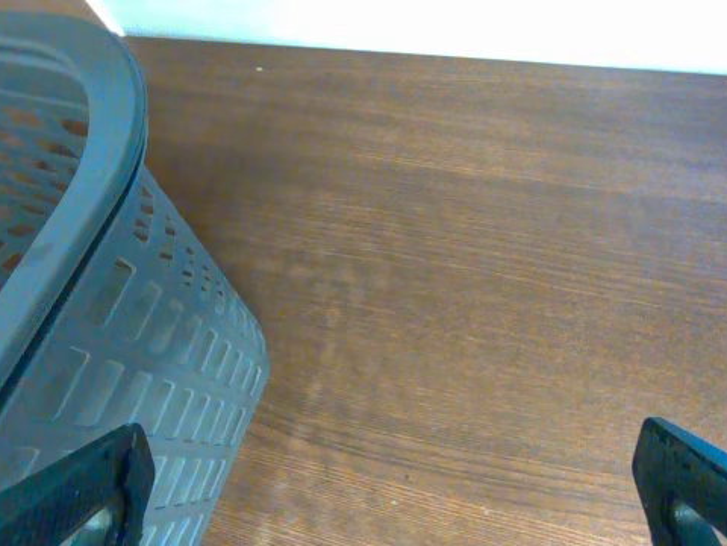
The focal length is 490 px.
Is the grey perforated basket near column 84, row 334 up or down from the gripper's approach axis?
The gripper should go down.

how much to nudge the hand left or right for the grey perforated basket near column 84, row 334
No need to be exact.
About 4 inches to the left.

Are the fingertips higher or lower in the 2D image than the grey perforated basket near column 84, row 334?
The fingertips are lower in the 2D image.

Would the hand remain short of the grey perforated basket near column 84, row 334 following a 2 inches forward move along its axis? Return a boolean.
true

